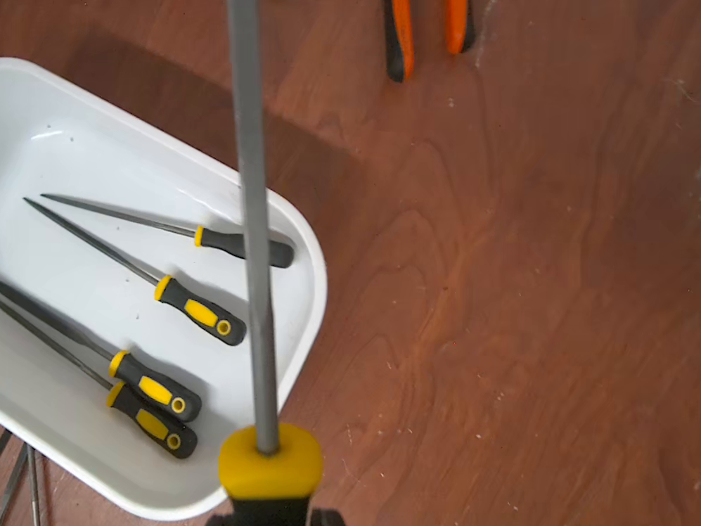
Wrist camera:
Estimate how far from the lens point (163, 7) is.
Around 30.3 centimetres.
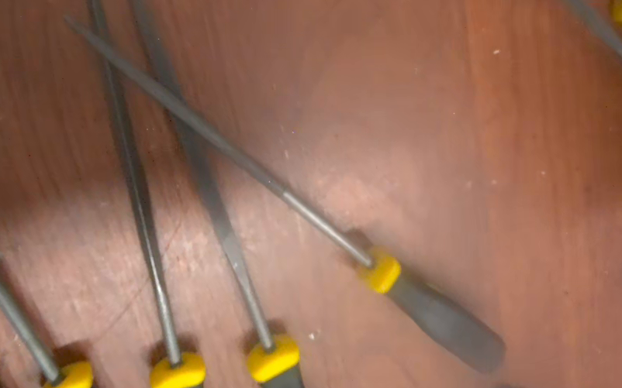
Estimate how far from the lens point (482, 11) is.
Around 17.8 centimetres.
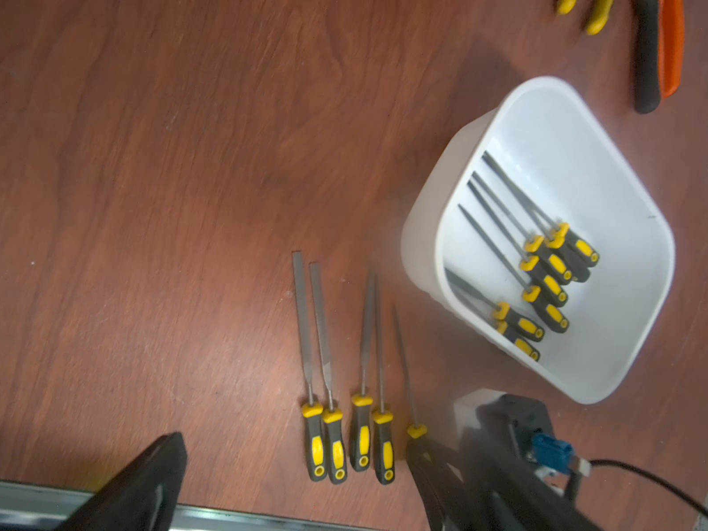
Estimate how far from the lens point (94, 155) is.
Around 16.9 centimetres.
